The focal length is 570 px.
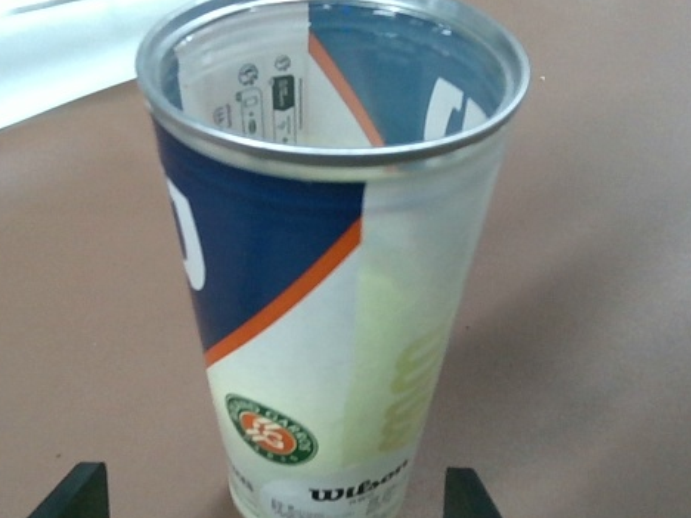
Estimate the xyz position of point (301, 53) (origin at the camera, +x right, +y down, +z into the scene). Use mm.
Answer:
(-11, -52, 148)

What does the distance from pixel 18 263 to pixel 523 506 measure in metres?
0.325

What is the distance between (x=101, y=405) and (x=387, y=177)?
25.1 centimetres

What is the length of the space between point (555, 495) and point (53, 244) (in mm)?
330

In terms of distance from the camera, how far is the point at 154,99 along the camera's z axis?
0.097 metres

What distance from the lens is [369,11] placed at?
143 millimetres

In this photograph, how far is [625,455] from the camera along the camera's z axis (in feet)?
0.920

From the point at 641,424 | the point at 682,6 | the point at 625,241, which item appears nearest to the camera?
the point at 641,424

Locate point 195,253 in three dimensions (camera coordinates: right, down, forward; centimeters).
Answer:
(-3.1, -0.1, 11.8)

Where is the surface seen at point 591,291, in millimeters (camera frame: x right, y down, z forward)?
(151, 20, 359)

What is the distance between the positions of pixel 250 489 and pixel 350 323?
0.102 metres

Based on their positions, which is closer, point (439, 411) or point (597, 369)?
point (439, 411)

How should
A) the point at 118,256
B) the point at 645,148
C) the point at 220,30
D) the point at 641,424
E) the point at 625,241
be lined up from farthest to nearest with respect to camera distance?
1. the point at 645,148
2. the point at 625,241
3. the point at 118,256
4. the point at 641,424
5. the point at 220,30

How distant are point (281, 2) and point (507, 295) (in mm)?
256

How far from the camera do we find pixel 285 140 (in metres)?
0.157

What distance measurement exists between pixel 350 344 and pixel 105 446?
204 mm

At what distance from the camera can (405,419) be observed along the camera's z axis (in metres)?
0.160

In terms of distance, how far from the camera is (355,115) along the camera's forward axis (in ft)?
0.525

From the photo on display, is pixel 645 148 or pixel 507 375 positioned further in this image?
pixel 645 148

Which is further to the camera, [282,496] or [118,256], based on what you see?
[118,256]

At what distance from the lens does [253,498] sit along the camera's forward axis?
19.3cm

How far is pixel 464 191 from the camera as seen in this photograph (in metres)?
0.104

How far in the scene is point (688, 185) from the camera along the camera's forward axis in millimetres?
441
